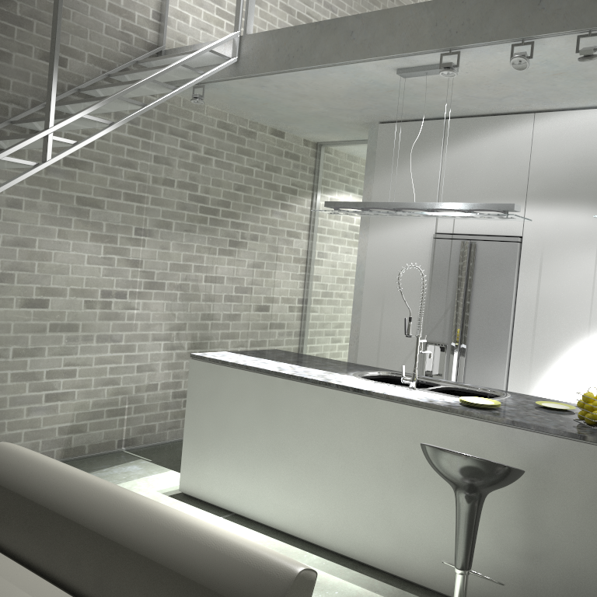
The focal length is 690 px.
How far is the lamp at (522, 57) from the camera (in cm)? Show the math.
Endpoints: (522, 41), (522, 71)
Real size ≈ 16.5 cm
Size in the image = 71 - 41 = 30 px
Depth = focal length * real size / size in the image = 690 * 16.5 / 30 = 379.5 cm
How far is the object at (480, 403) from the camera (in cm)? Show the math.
Endpoints: (459, 401), (501, 404)
Real size ≈ 22.1 cm
Size in the image = sqrt((501 - 459)^2 + (404 - 401)^2) = 42 px
Depth = focal length * real size / size in the image = 690 * 22.1 / 42 = 363.1 cm
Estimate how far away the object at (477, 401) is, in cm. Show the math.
Endpoints: (459, 399), (500, 402)
Real size ≈ 21.9 cm
Size in the image = sqrt((500 - 459)^2 + (402 - 399)^2) = 41 px
Depth = focal length * real size / size in the image = 690 * 21.9 / 41 = 368.6 cm
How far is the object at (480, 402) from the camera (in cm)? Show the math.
Endpoints: (459, 400), (500, 403)
Real size ≈ 22.0 cm
Size in the image = sqrt((500 - 459)^2 + (403 - 400)^2) = 41 px
Depth = focal length * real size / size in the image = 690 * 22.0 / 41 = 370.2 cm
